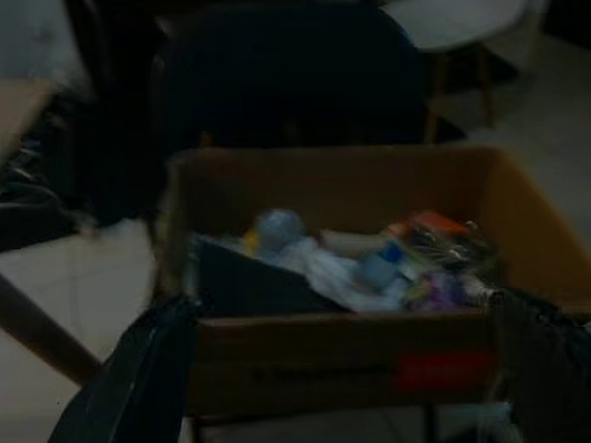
The spot at pixel column 289, row 378 and the spot at pixel column 151, row 362: which one is nearer to the camera?
the spot at pixel column 151, row 362

Which is nearer to us in this shot, the box @ column 328, row 363 or the spot at pixel column 493, row 299?
the spot at pixel column 493, row 299

What is the depth separation between the spot at pixel column 531, row 379 and the spot at pixel column 173, row 170, the farther of the two? I need it in m.
approximately 0.575 meters

For this image, determine the depth of the spot at pixel column 392, row 22. I need it in m.
approximately 0.777 meters

please estimate depth for the spot at pixel column 566, row 291
I need it in m.
approximately 0.571 meters

Estimate how far the box @ column 328, row 363 lies from the spot at pixel column 531, row 379 in the physical scene. I need it in m.
approximately 0.397 meters

